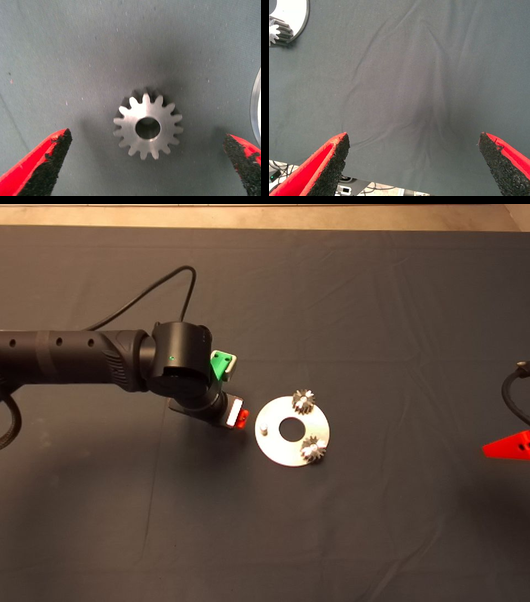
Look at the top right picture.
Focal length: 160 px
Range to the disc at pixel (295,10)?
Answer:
Roughly 9.4 inches.
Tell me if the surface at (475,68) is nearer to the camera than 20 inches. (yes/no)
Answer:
Yes.
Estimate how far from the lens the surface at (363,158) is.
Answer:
Roughly 11.7 inches.
